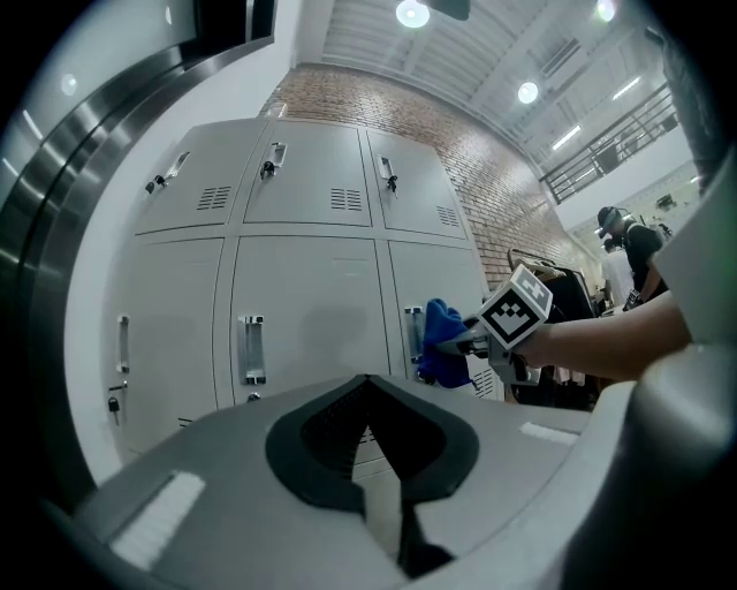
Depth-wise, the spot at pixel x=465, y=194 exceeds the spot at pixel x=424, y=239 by 939 mm.
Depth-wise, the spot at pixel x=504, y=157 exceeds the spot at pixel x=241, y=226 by 1903 mm.
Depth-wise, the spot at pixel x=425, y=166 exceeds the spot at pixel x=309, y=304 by 208 mm.
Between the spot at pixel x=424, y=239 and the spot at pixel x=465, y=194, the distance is 1428 mm.
